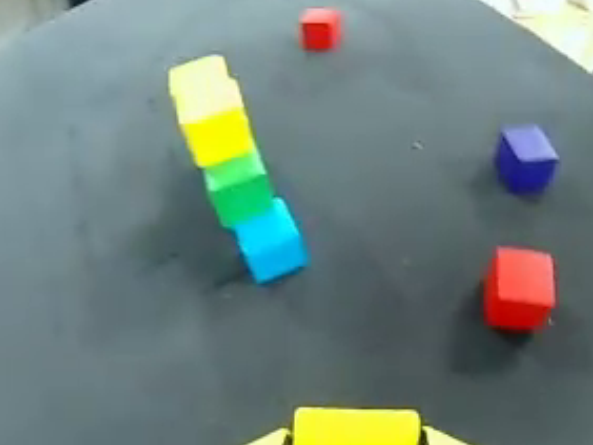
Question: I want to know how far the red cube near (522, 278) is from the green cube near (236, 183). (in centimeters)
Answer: Around 15.1 centimeters.

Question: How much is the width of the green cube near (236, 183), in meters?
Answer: Around 0.031 meters.

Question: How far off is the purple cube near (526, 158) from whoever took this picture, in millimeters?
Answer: Around 254 millimeters.

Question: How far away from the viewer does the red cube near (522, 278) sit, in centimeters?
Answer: Around 21.1 centimeters.

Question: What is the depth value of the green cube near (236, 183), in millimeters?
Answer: Around 213 millimeters.

